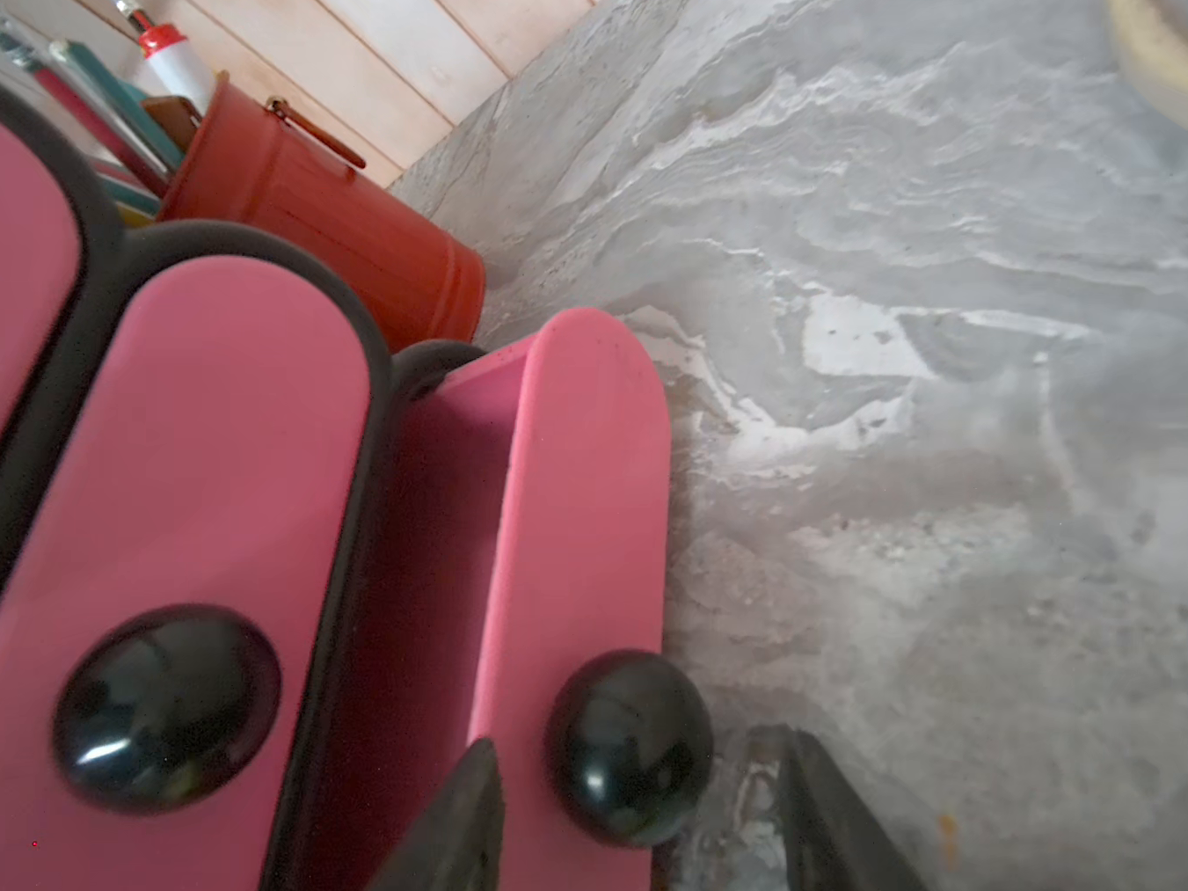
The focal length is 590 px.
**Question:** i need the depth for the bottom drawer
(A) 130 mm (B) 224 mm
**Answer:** (A)

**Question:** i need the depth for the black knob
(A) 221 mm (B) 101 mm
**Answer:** (B)

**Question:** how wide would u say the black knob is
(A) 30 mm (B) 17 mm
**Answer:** (A)

